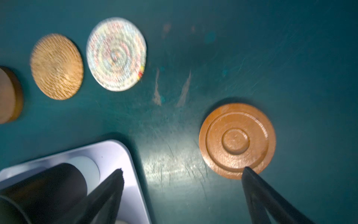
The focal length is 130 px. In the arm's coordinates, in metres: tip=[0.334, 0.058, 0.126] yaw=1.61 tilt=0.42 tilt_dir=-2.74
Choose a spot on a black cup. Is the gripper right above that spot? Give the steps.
Black cup: pixel (42, 186)
Going straight down, the gripper lands at: (188, 130)
Offset right in the picture ≈ -0.175 m
Offset up in the picture ≈ -0.050 m
Picture right, in the arm's axes = (cos(yaw), sin(yaw)) = (cos(1.61), sin(1.61)) = (-0.039, 0.999)
Picture up, in the arm's axes = (-sin(yaw), cos(yaw)) = (-0.999, -0.039)
Move = offset right × picture right + offset up × picture up = -0.175 × (-0.039, 0.999) + (-0.050) × (-0.999, -0.039) = (0.057, -0.173) m
Target = tip + move = (0.334, 0.058) + (0.057, -0.173) = (0.391, -0.115) m
Distance to move = √(0.057² + (-0.173)²) = 0.182 m
Lined up (within 0.02 m)? 0.182 ≥ 0.02, so no
